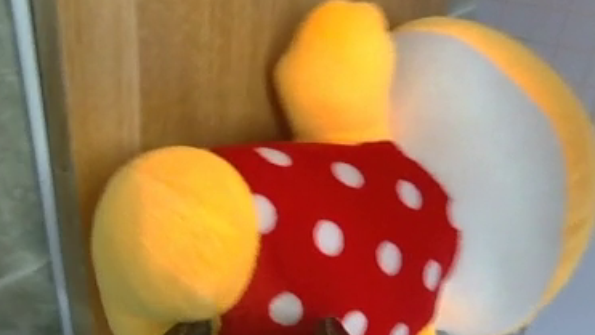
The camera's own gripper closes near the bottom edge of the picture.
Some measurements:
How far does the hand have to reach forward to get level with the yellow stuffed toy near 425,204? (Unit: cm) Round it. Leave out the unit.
5
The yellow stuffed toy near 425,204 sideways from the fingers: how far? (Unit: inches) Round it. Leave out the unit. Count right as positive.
2
